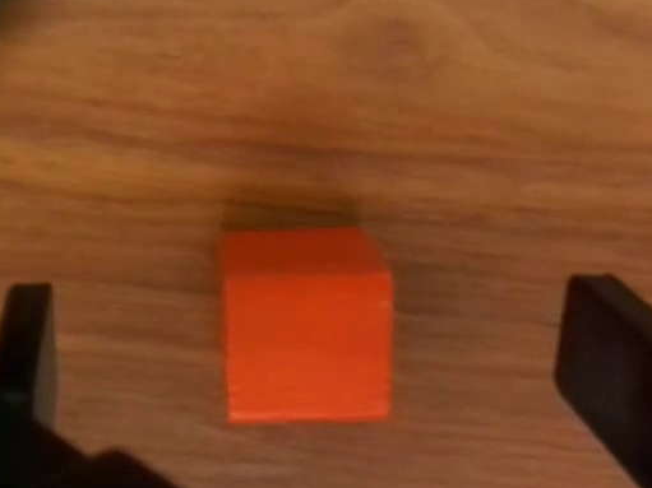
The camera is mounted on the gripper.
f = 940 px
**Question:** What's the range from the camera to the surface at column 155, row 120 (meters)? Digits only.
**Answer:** 0.187

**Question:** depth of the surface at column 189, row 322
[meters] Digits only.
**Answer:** 0.201

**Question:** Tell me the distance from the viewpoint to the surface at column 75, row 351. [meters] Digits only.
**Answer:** 0.200

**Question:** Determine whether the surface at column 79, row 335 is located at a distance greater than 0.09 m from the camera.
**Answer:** Yes.

